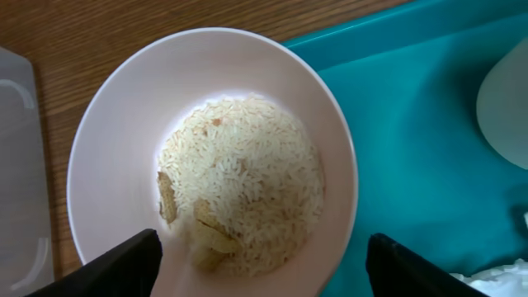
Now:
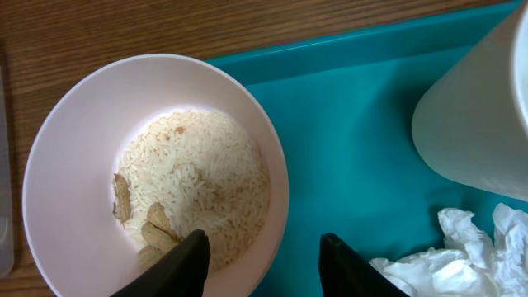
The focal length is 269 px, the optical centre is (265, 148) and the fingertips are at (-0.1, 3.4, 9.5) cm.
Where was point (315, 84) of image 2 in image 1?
[356, 72]
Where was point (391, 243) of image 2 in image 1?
[462, 255]
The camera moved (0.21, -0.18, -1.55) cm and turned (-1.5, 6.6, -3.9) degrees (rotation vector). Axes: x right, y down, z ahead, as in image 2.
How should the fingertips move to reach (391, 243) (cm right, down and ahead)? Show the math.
Same point in image 1: (462, 255)
Lens distortion: small
Without the rotation = (462, 255) rotated by (1.5, -6.6, 3.9) degrees = (410, 251)
Parallax in x = 410 − 391 = 19 px
Pixels from centre = 410 − 265 = 145 px
Depth = (focal length × move right − pixels from centre × move ahead) ÷ parallax = (269 × 0.21 − 145 × (-1.55)) ÷ 19 = (56.49 − (-224.75)) ÷ 19 = 281.24 ÷ 19 = 14.8 cm
Right of the camera = (x − centre x) × depth ÷ focal length = (391 − 265) × 14.8 ÷ 269 = 6.9 cm
Down from the camera = (y − centre y) × depth ÷ focal length = (243 − 148) × 14.8 ÷ 269 = 5.2 cm
From the fingertips = (right, down, depth) − fingertips = (6.9, 5.2, 14.8) − (-0.1, 3.4, 9.5) = (7.0, 1.8, 5.3) cm
Between the fingers? no
